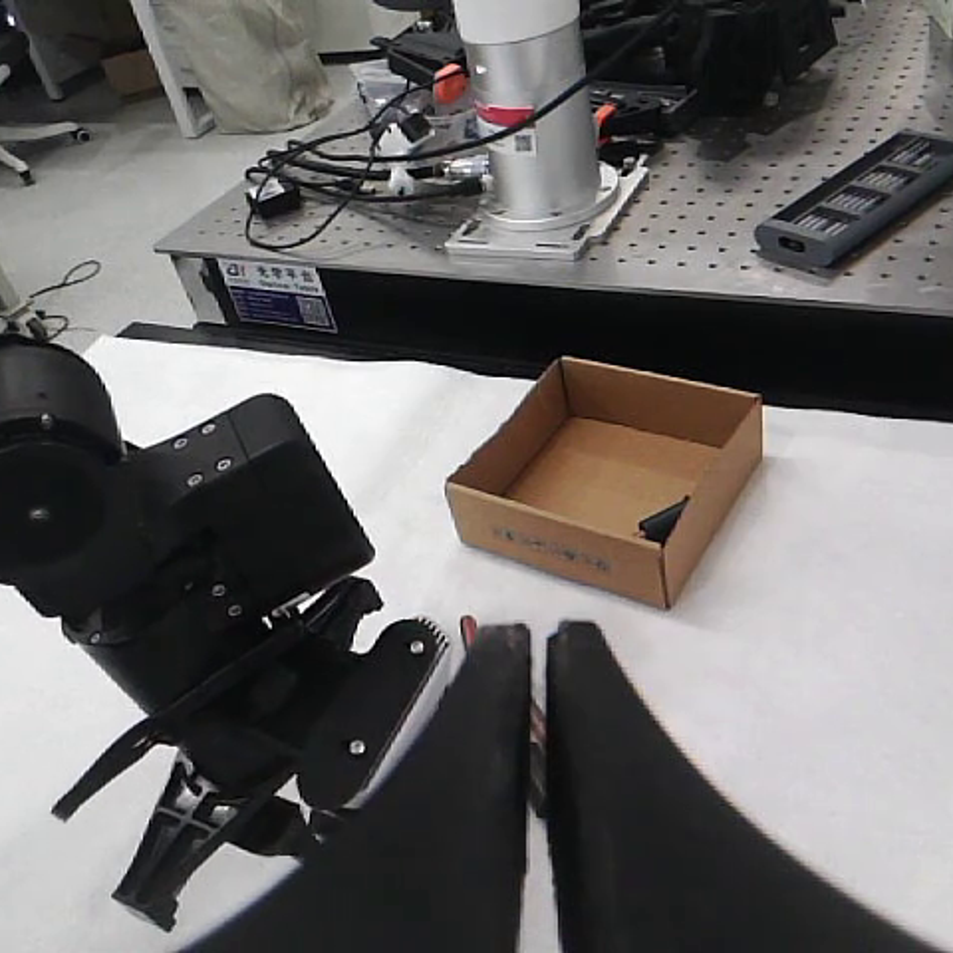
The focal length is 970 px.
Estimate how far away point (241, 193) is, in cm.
100.8
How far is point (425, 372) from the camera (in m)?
0.784
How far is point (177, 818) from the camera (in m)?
0.359
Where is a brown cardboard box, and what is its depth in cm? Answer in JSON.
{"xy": [566, 525], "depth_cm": 54.5}
